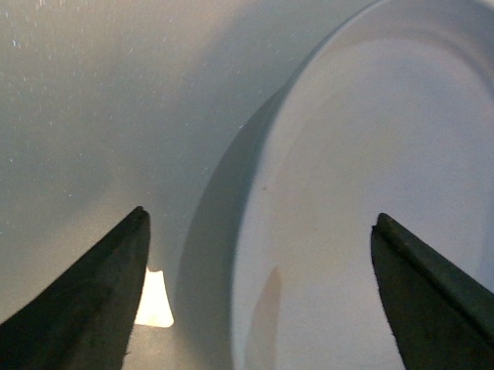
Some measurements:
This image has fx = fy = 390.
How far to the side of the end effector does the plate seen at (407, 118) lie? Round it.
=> 7 centimetres right.
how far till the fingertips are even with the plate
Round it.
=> Approx. 7 centimetres.
